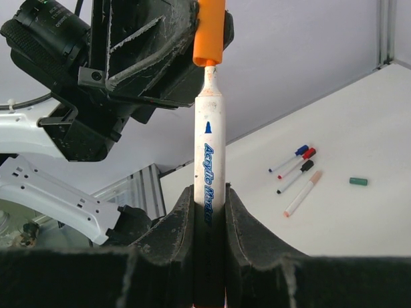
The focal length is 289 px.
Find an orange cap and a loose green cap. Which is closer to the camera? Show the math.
Orange cap: at (209, 34), depth: about 11.6 cm
Loose green cap: at (358, 181), depth: about 54.9 cm
Comparison: 11.6 < 54.9
Closer to the camera: orange cap
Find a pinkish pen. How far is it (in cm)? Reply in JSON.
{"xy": [302, 193], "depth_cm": 57.7}
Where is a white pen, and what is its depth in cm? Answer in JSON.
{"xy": [207, 140], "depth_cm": 11.5}
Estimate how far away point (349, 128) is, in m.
0.659
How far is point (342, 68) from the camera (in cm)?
80.8
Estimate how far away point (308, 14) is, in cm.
69.3
